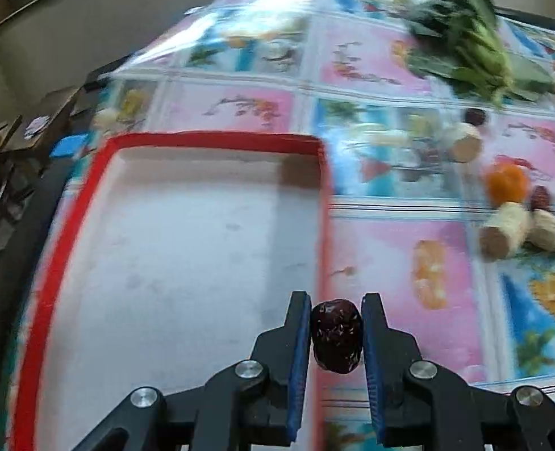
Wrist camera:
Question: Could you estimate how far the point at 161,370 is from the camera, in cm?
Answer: 19.7 centimeters.

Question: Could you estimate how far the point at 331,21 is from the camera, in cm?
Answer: 37.0 centimeters.

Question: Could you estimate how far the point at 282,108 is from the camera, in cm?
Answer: 31.6 centimeters.

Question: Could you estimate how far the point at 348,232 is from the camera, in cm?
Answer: 24.0 centimeters.

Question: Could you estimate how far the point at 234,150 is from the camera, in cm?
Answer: 27.9 centimeters.

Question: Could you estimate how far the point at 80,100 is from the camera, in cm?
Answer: 101.5 centimeters.

